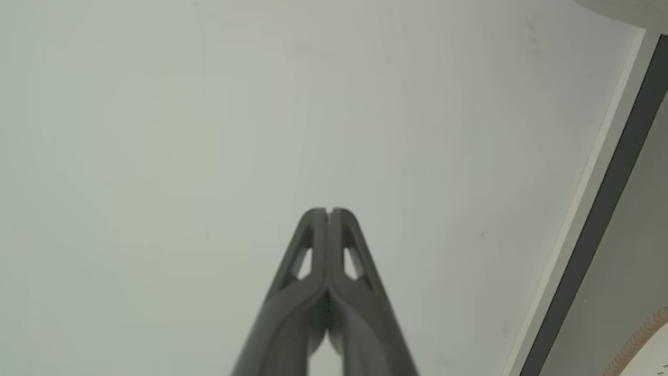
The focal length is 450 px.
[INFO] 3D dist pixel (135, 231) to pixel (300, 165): 256 millimetres
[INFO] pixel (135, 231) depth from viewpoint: 621 millimetres
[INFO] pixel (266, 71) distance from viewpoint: 537 millimetres
